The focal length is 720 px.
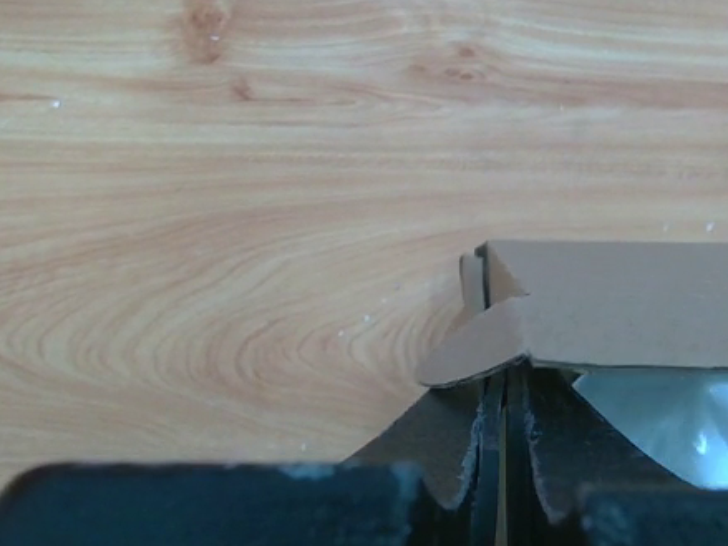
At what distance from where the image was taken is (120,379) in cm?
20.7

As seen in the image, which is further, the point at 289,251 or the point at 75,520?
the point at 289,251

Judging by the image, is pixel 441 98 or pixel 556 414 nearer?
pixel 556 414

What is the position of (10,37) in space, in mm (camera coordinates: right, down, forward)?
(-116, -80, 266)

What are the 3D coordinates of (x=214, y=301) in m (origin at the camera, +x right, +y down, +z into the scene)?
(-0.041, 0.008, 0.215)

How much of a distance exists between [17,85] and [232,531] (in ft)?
0.839

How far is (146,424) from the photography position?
0.659 ft

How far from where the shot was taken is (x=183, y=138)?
24.2 centimetres

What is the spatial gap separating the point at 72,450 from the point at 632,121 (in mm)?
194

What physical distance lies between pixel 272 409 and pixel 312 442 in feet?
0.046

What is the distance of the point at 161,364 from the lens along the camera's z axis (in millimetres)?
208

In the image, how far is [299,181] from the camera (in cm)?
23.3

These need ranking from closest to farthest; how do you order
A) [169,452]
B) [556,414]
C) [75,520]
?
[75,520]
[556,414]
[169,452]

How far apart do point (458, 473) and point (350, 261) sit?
0.481 feet

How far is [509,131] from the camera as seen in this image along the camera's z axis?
23.7 cm

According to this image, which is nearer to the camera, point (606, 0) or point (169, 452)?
point (169, 452)

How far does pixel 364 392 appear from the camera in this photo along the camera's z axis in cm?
20.0

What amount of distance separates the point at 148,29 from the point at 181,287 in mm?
103

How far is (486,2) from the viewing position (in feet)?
0.868

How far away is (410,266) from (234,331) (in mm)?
52

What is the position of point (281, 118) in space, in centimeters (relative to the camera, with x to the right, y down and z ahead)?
(-2.6, -5.1, 24.4)

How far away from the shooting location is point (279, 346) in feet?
0.682

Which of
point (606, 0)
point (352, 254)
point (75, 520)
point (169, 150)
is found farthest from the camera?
point (606, 0)
